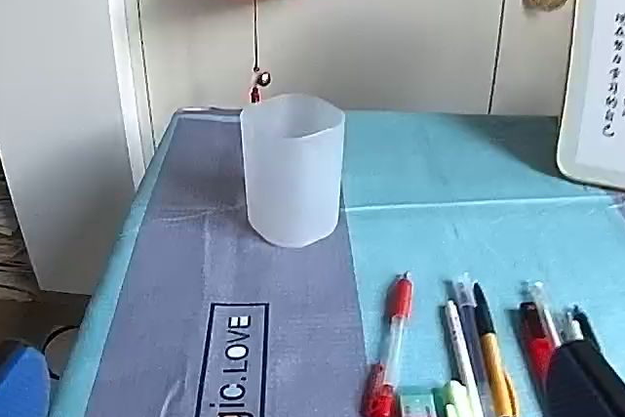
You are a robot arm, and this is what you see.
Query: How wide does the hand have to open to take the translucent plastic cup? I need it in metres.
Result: The span of the translucent plastic cup from edge to edge is 0.072 metres.
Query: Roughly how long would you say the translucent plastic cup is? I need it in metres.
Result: The maximum extent of the translucent plastic cup is roughly 0.117 metres.
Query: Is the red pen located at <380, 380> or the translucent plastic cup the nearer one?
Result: In this photo, of the red pen located at <380, 380> and the translucent plastic cup, the one closer to the camera is the red pen.
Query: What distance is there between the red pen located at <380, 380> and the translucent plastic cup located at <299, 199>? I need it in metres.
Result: A straight line from the red pen located at <380, 380> to the translucent plastic cup located at <299, 199> would be 0.150 metres long.
